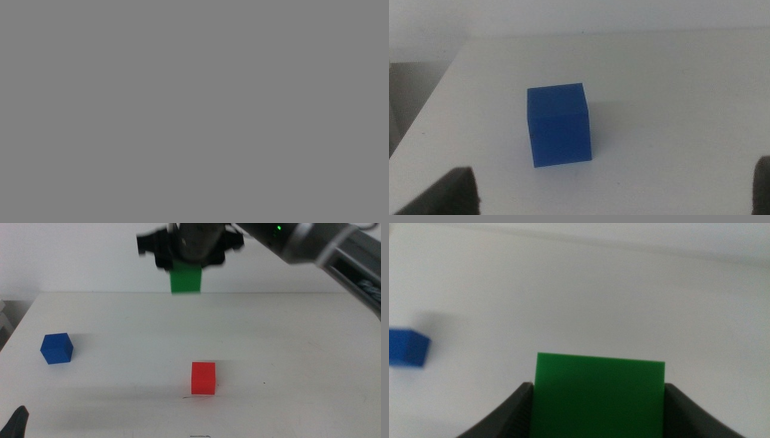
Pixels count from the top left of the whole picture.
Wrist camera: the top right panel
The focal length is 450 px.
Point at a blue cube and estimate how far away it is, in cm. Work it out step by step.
Location: (559, 124)
Opposite edges: (554, 86), (562, 162)
Apparent size = √((562 - 554)² + (162 - 86)²) = 76 px
True size ≈ 6.6 cm
Depth = focal length × true size / apparent size = 450 × 6.6 / 76 = 39.1 cm
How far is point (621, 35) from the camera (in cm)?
63.8
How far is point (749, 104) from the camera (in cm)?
45.7
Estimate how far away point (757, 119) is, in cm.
43.2
